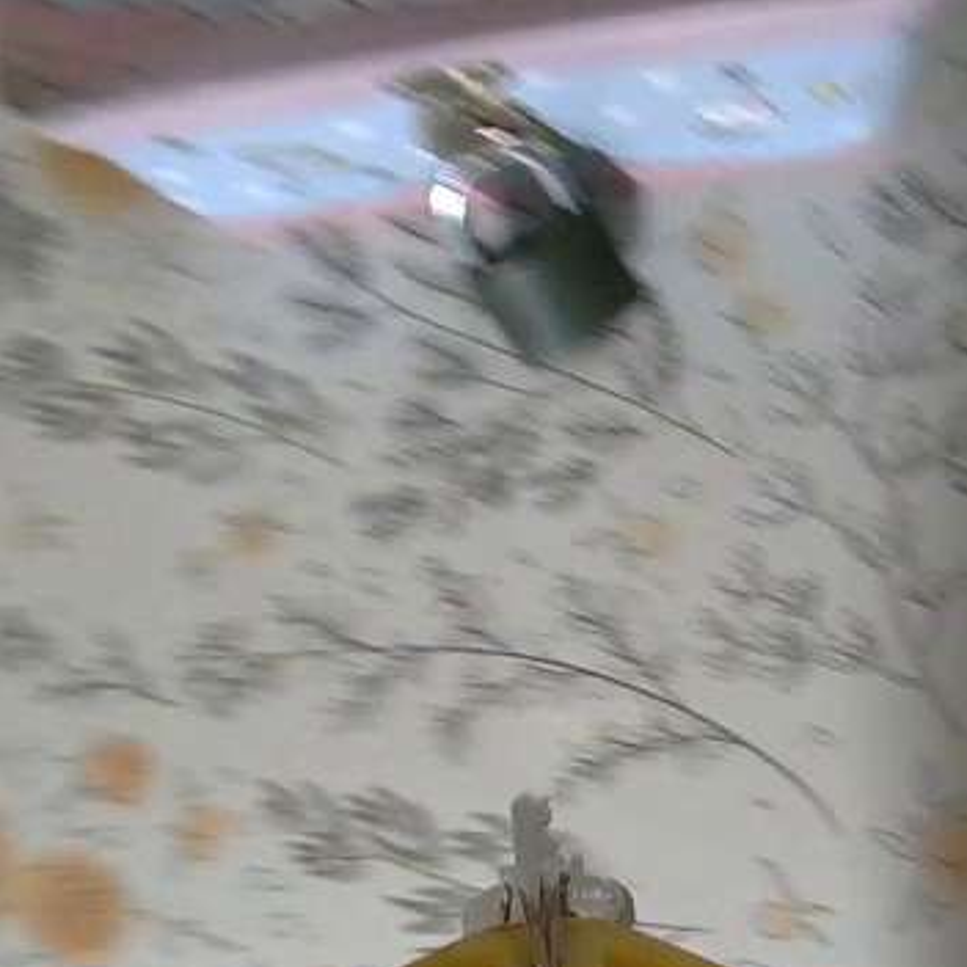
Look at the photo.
### Tell me the distance from the camera to the pastel cartoon-printed tin box.
188mm

### Let's figure out how wide the padlock is.
31mm

### What's your best estimate of how long the padlock is?
46mm

### From this vantage point, how far off is the padlock?
226mm

